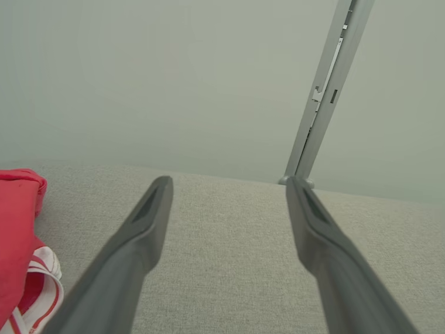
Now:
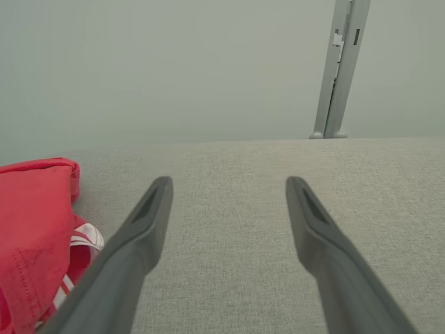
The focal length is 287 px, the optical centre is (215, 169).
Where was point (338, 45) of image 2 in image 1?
[317, 100]
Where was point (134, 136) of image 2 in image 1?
[106, 153]
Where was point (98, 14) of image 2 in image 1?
[92, 29]
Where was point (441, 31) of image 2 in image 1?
[407, 105]
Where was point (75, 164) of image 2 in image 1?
[43, 181]
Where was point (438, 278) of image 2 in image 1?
out of view
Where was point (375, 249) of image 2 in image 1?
hidden
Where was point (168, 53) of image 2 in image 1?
[156, 79]
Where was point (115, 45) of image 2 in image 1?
[104, 61]
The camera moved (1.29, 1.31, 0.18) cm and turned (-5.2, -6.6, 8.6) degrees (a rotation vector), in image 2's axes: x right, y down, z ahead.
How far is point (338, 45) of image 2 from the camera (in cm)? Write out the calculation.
Match in image 1: (317, 100)
Lens distortion: small
Corrected for the turn = (317, 100) rotated by (5.2, 6.6, -8.6) degrees = (345, 49)
Shift in x = 345 − 338 = 7 px, too small to triangulate
Estimated depth ≈ 67.2 cm
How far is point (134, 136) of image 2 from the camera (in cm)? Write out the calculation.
Match in image 1: (106, 153)
Lens distortion: small
Corrected for the turn = (106, 153) rotated by (5.2, 6.6, -8.6) degrees = (139, 141)
Shift in x = 139 − 134 = 5 px, too small to triangulate
Estimated depth ≈ 78.9 cm
